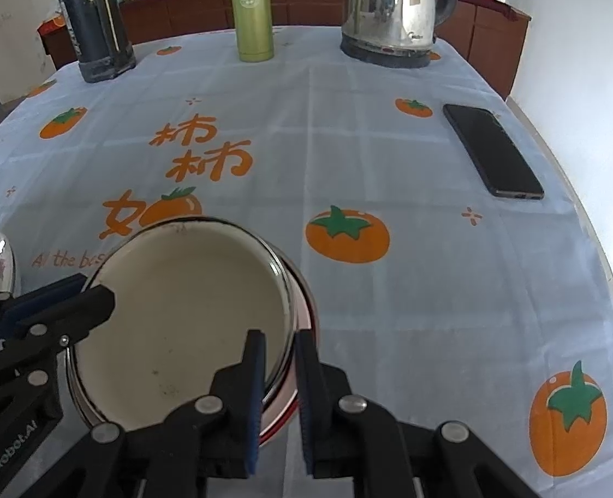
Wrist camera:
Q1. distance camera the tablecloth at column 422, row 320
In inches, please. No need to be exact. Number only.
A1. 8

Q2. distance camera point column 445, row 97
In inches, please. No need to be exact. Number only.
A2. 16

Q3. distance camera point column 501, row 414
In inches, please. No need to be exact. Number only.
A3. 7

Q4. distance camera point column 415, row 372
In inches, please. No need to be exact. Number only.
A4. 7

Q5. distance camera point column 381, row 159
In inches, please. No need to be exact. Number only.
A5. 12

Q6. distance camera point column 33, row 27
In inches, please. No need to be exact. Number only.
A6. 70

